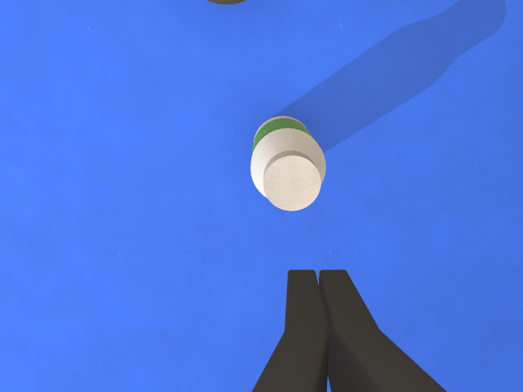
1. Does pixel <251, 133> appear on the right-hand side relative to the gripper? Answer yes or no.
no
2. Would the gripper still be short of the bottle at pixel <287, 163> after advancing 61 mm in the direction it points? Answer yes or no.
yes
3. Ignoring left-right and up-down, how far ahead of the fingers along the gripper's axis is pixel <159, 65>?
21.0 cm
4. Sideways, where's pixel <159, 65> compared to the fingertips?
9.2 cm left
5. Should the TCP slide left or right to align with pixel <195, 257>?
left
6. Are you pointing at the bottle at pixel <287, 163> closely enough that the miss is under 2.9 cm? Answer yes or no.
yes
